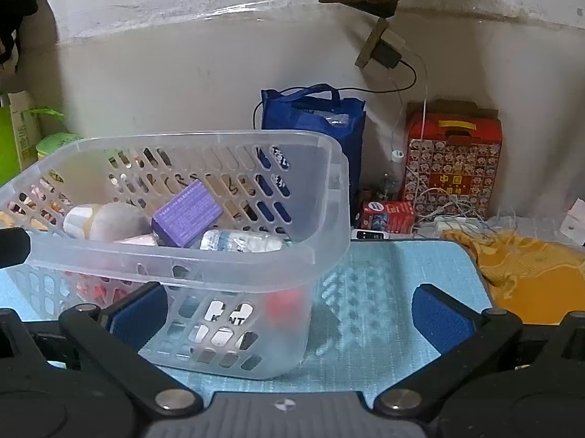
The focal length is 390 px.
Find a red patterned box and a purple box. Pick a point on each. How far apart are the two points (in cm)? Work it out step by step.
Red patterned box: pixel (454, 159), depth: about 95.1 cm
Purple box: pixel (193, 210), depth: about 32.6 cm
Difference across the image: about 52.7 cm
Depth difference = 95.1 - 32.6 = 62.5 cm
Distance = sqrt(difference across the image^2 + depth difference^2) = sqrt(52.7^2 + 62.5^2) = 81.8 cm
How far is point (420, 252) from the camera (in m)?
0.380
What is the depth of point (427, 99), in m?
0.939
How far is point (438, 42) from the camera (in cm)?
86.6
